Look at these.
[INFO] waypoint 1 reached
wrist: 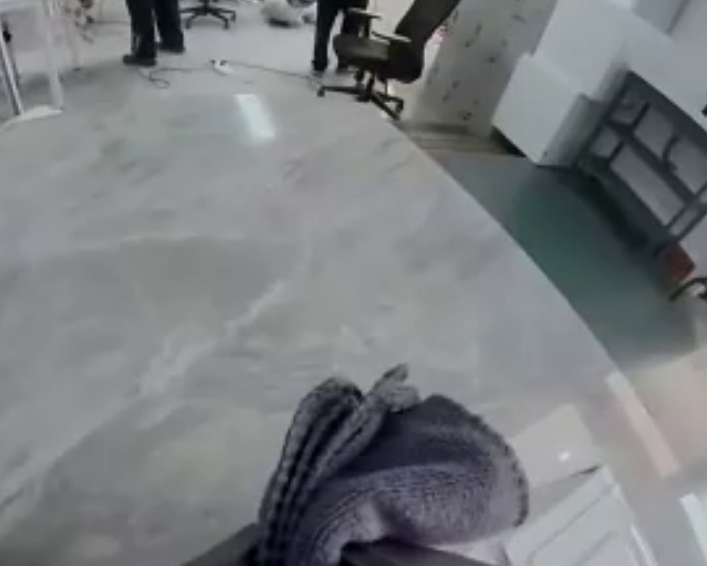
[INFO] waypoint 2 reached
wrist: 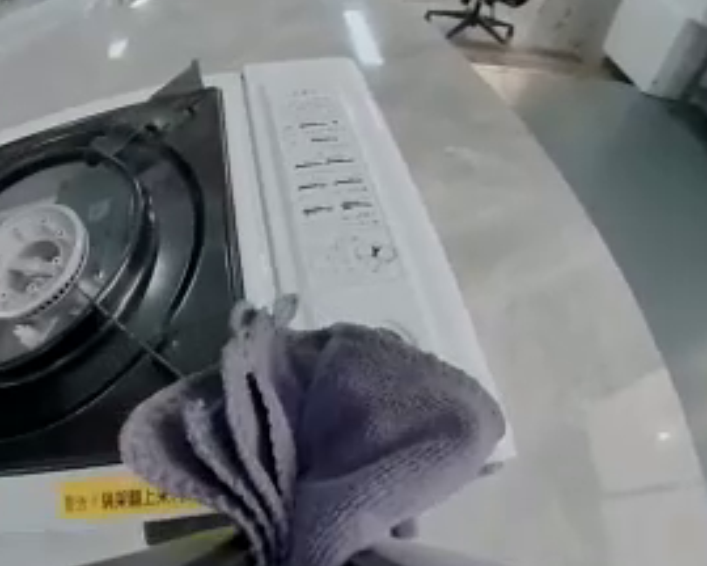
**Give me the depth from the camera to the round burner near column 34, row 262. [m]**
0.16 metres.

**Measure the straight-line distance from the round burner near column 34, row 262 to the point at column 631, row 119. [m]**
2.40 metres.

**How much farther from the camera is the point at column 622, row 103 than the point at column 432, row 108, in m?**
1.49 metres.

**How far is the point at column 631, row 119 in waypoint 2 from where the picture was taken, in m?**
1.79 metres.

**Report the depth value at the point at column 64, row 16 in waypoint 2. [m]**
1.36 metres.

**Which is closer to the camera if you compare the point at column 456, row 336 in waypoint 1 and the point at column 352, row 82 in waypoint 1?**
The point at column 456, row 336 in waypoint 1.

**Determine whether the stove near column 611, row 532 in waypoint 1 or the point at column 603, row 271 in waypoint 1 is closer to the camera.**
The stove near column 611, row 532 in waypoint 1.

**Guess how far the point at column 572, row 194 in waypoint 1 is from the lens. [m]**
2.23 metres.

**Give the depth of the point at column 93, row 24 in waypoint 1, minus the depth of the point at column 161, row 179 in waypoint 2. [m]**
2.94 metres.

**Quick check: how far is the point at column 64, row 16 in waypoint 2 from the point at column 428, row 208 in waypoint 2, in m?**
2.05 metres.

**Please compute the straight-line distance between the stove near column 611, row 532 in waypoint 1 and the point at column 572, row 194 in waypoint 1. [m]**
2.40 metres.

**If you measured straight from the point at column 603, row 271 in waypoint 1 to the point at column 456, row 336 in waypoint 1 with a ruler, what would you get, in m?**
1.91 metres.

